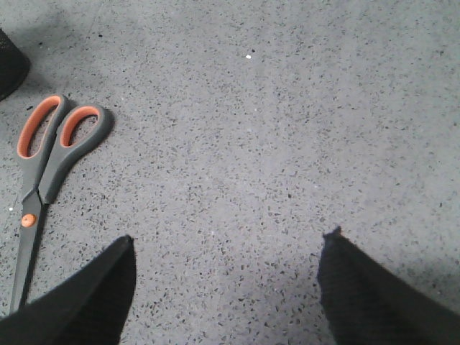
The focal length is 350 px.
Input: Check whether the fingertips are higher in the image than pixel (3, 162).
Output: No.
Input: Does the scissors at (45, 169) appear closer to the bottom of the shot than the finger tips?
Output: No.
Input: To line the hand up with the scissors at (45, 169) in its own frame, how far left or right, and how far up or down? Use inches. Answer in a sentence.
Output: Aligning the claw with the scissors at (45, 169) in the gripper frame takes 5.9 inches to the left and 1.3 inches down.
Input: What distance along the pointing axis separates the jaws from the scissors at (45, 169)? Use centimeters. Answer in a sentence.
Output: Measured along the approach axis, the fingertips are short of the scissors at (45, 169) by 17.1 centimeters.
